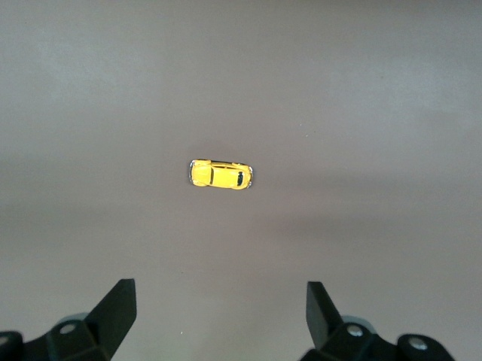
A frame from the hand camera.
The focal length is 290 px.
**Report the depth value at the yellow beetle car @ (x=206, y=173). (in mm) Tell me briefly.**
In this image, the depth of the yellow beetle car @ (x=206, y=173) is roughly 507mm.

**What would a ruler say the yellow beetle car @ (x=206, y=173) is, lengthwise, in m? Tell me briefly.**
The physical length of the yellow beetle car @ (x=206, y=173) comes to roughly 0.114m.

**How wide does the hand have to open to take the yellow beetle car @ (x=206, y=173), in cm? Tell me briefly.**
In reality, the yellow beetle car @ (x=206, y=173) is 4.4cm wide.

